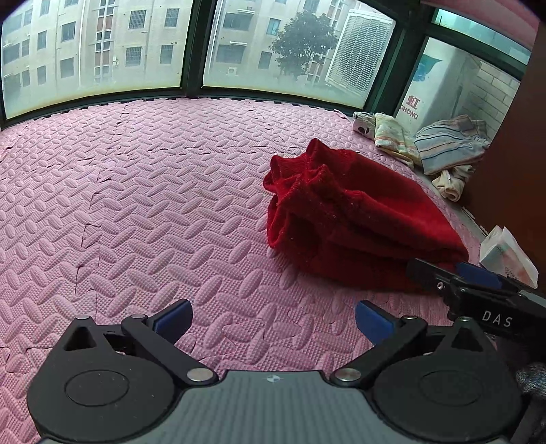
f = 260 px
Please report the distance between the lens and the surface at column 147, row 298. 18 centimeters
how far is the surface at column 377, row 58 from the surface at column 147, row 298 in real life 91 centimeters
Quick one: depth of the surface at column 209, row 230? 25 centimeters
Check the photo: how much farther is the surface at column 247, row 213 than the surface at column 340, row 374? 22 centimeters
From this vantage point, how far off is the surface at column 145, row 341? 7 centimeters
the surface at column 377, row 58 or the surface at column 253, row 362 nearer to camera the surface at column 253, row 362
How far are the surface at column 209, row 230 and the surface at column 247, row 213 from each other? 5 centimeters
